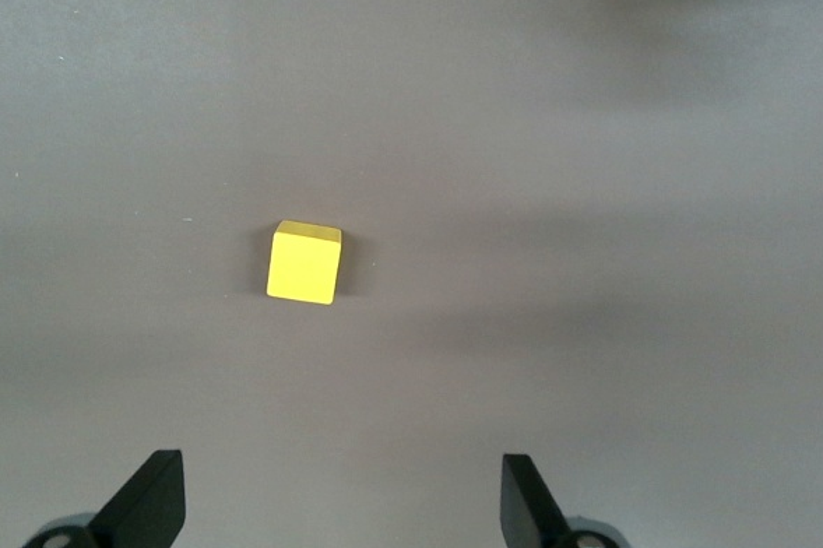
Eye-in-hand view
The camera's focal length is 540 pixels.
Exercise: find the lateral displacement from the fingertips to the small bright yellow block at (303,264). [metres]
0.04 to the left
